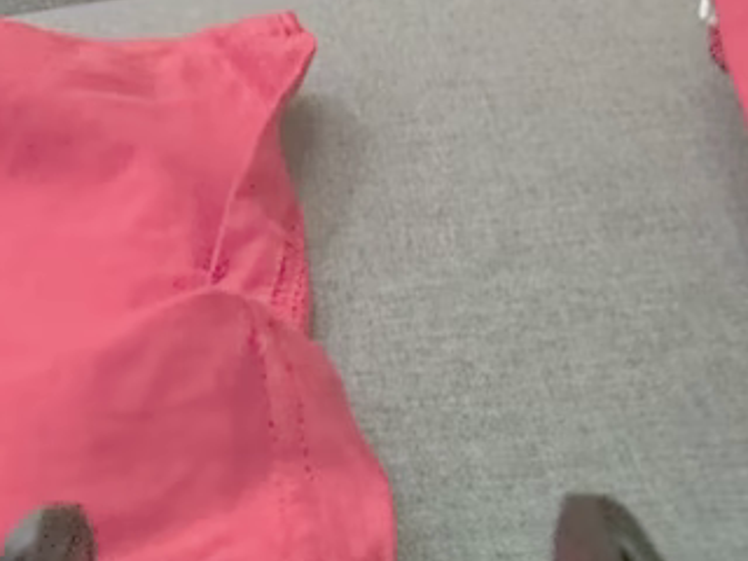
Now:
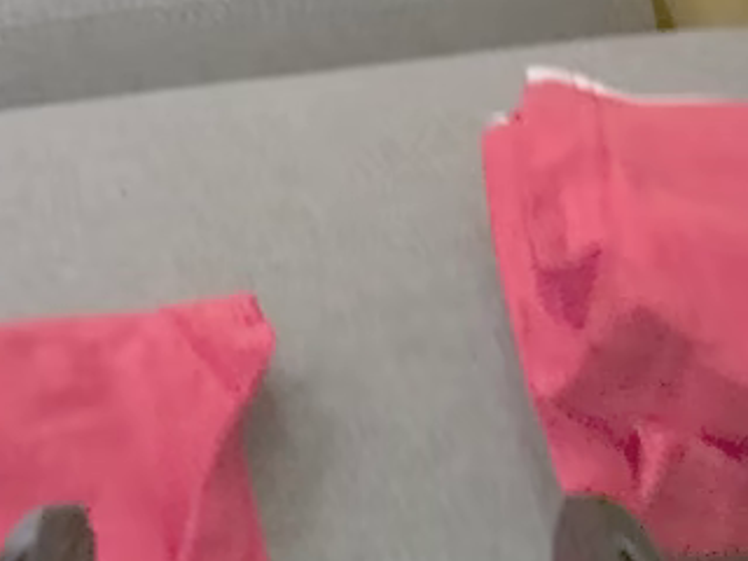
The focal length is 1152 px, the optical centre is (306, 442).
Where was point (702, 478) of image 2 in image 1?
out of view
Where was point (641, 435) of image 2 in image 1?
out of view
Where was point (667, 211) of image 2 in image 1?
out of view
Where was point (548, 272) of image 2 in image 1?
out of view
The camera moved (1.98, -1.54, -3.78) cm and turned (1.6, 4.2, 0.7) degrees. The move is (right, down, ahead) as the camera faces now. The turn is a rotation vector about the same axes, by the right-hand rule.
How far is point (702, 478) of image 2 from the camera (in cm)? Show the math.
Match in image 1: out of view, so can't triangulate
Depth ≈ 19.4 cm
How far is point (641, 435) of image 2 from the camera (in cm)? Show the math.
Match in image 1: out of view, so can't triangulate
Depth ≈ 19.5 cm
